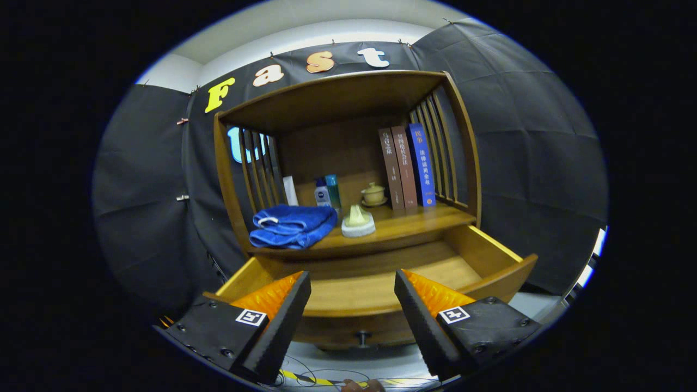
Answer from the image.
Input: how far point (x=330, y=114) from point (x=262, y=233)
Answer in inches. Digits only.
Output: 17.4
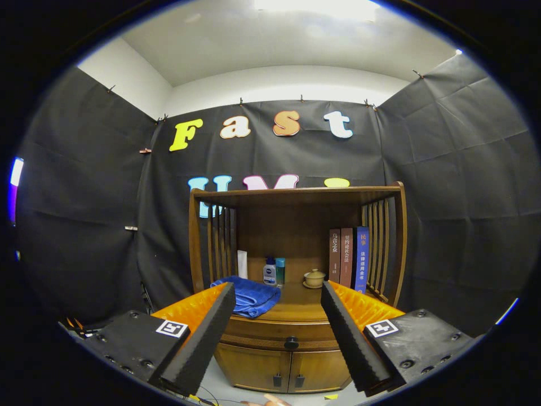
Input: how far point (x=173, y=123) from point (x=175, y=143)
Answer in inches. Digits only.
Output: 11.8
